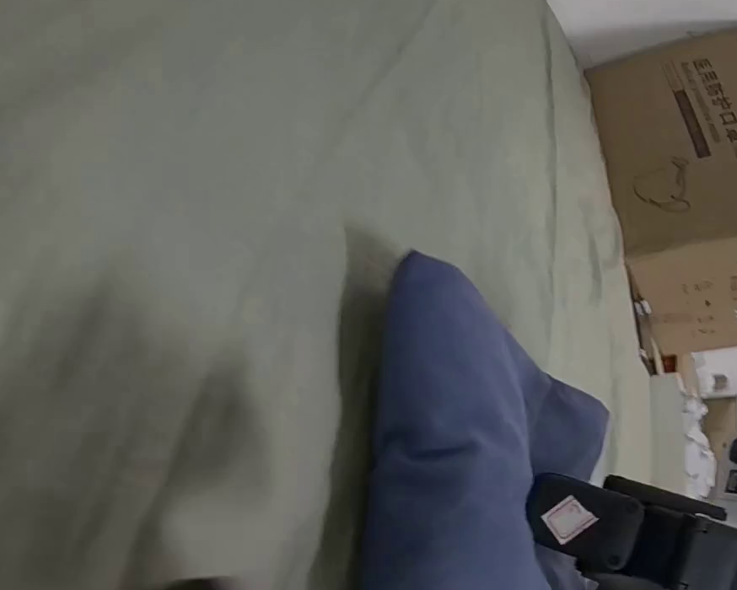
Q1. Estimate the distance between the camera and the surface at 284,187. No need to be exact.
A1. 7in

Q2. Tell me how far into the scene the surface at 260,278 sits, measured from the camera. No need to be exact.
A2. 6in

Q3. depth check: the surface at 289,569 beyond the surface at 369,241?
A3. no

Q4. How far is the surface at 542,191 from me, looking through this camera? No need to be exact.
A4. 17in

Q5. What's the distance between the surface at 542,191 and the surface at 369,241? No need to be exact.
A5. 12in

Q6. How much distance separates the camera from the surface at 155,36? No need to be exact.
A6. 6in

Q7. From where this photo was taken, how far away is the surface at 459,462? No need to be exact.
A7. 6in

